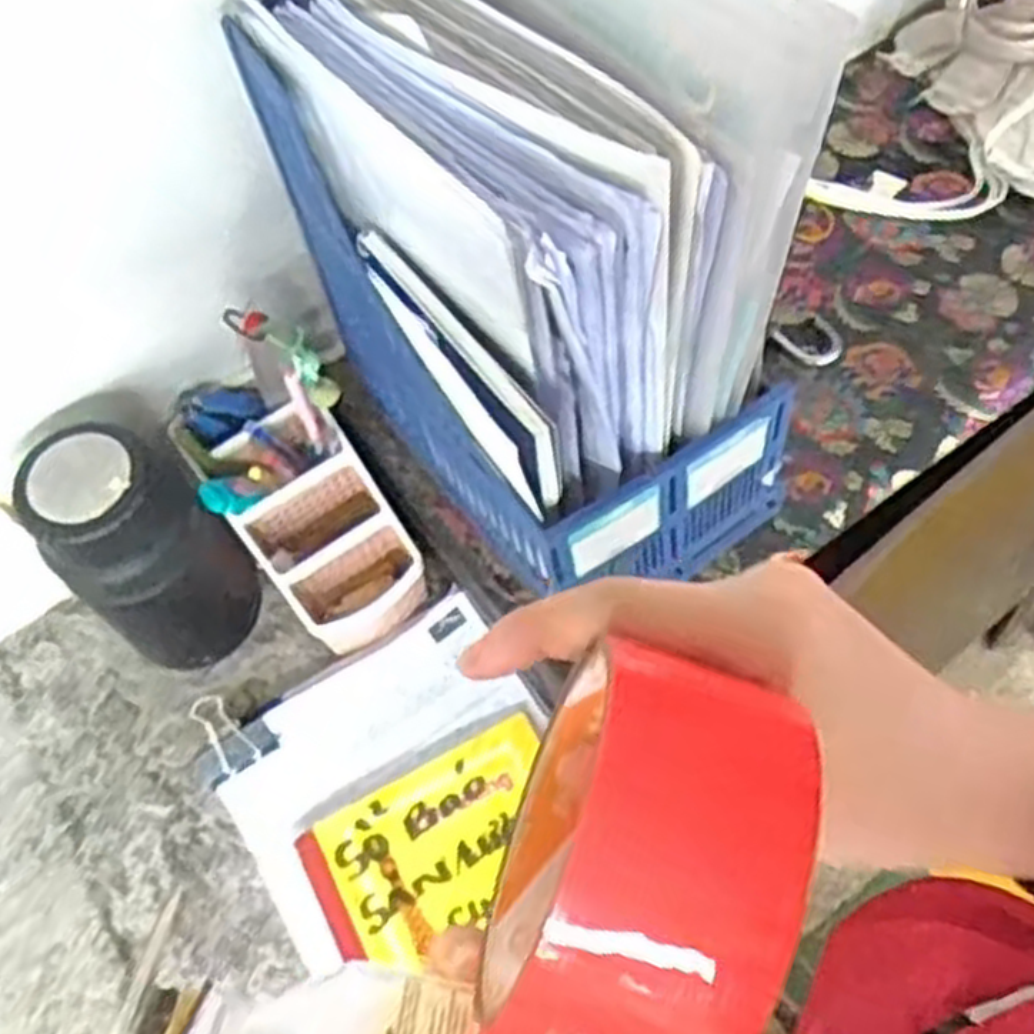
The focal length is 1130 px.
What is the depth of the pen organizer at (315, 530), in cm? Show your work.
Opposite edges: (266, 418), (401, 625)
True size: about 17.3 cm
Size in pixels = sqrt((401 - 266)^2 + (625 - 418)^2) = 247 px
Distance = focal length * true size / size in pixels = 1130 * 17.3 / 247 = 79.1 cm
